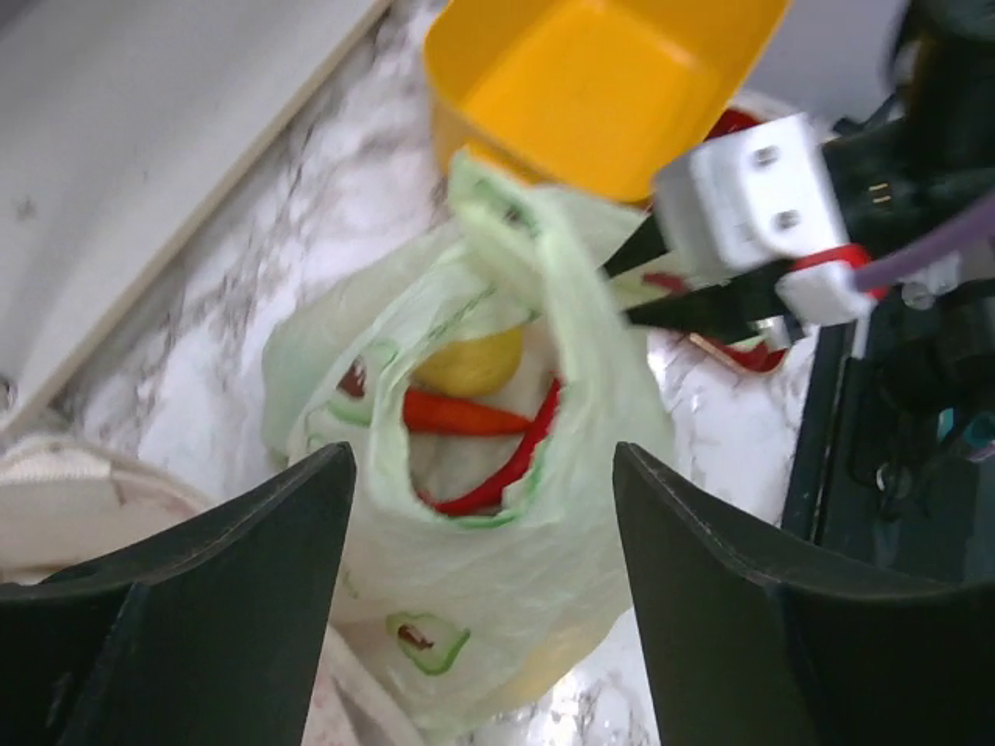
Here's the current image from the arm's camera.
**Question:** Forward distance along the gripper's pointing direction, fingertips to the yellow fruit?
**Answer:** 19.6 centimeters forward.

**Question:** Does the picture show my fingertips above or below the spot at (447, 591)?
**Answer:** In the picture, the fingertips are above the spot at (447, 591).

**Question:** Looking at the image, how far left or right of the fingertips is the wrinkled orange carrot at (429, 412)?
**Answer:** Roughly 4.6 centimeters to the left.

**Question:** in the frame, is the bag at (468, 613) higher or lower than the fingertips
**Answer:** The bag at (468, 613) is lower in the frame.

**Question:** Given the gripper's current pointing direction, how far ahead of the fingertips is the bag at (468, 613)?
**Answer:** It's 1.3 centimeters.

